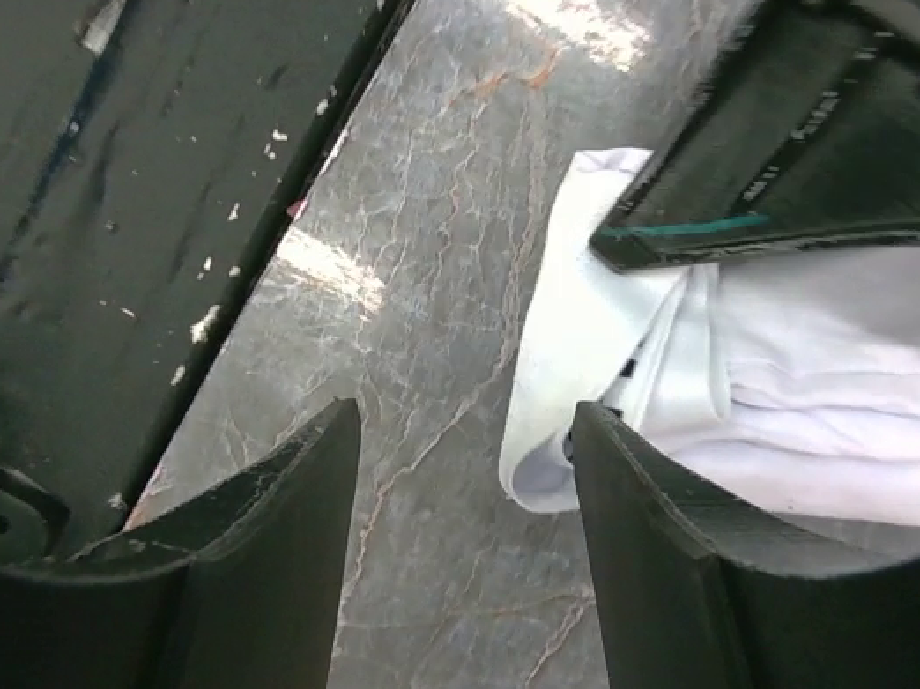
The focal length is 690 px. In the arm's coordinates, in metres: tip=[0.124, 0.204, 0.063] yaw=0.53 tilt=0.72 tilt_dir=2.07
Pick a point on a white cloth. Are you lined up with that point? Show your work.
White cloth: at (785, 379)
Spot straight below the gripper: (462, 369)
Gap right in the image ≈ 0.086 m
Gap up in the image ≈ 0.002 m
Image right, in the arm's axes = (cos(yaw), sin(yaw)) = (cos(0.53), sin(0.53)) = (0.863, 0.506)
Image up, in the arm's axes = (-sin(yaw), cos(yaw)) = (-0.506, 0.863)
Move = gap right · image right + gap up · image up = 0.086 · (0.863, 0.506) + 0.002 · (-0.506, 0.863) = (0.073, 0.045) m
Target = tip + move = (0.124, 0.204) + (0.073, 0.045) = (0.197, 0.249) m
Distance to move = √(0.073² + 0.045²) = 0.086 m
Lined up (within 0.02 m)? 0.086 ≥ 0.02, so no
